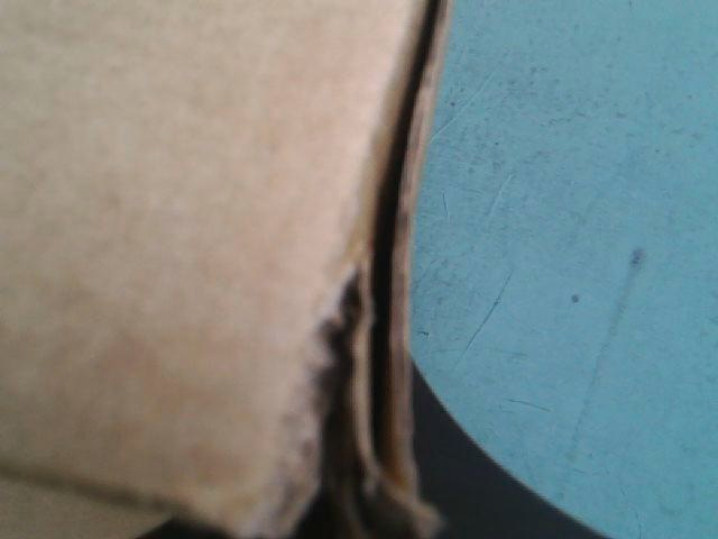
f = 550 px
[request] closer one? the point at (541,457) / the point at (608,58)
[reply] the point at (541,457)
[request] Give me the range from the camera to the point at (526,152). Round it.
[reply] 28 centimetres
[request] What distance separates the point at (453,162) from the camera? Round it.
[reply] 28 centimetres
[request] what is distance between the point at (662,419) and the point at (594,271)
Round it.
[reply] 7 centimetres
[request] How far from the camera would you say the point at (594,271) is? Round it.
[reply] 27 centimetres
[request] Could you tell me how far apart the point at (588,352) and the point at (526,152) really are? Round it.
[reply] 10 centimetres
